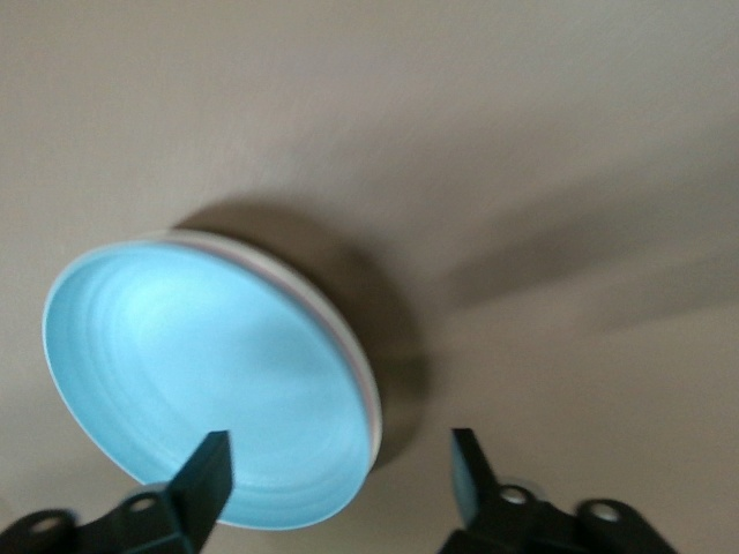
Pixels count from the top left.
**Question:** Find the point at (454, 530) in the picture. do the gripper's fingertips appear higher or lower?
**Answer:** The gripper's fingertips are higher in the picture.

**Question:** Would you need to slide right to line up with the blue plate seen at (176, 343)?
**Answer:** no

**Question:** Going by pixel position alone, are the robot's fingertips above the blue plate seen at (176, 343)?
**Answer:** No.

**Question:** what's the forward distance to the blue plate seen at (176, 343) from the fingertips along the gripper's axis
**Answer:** About 0.090 metres along the axis.

